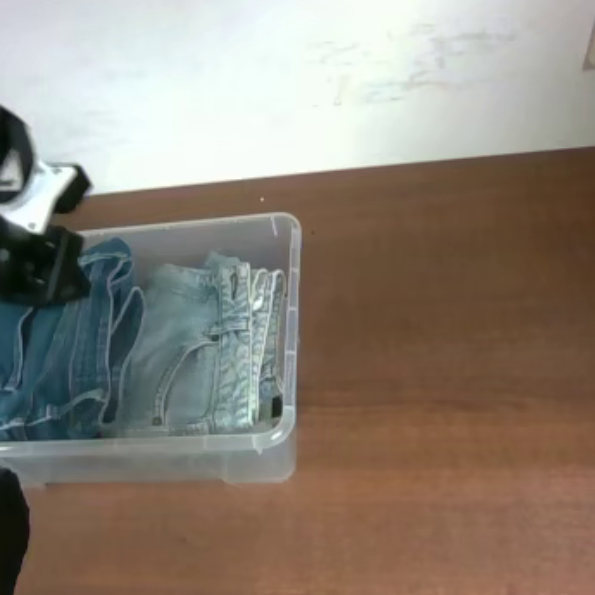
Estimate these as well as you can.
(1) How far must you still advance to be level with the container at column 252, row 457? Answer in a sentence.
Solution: Only counting the approach direction, the container at column 252, row 457 is forward of the fingertip plane by 32.4 cm.
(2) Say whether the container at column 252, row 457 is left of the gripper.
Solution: Yes.
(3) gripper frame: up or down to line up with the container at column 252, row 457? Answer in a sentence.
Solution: In the end effector's frame, the vertical direction toward the container at column 252, row 457 is down.
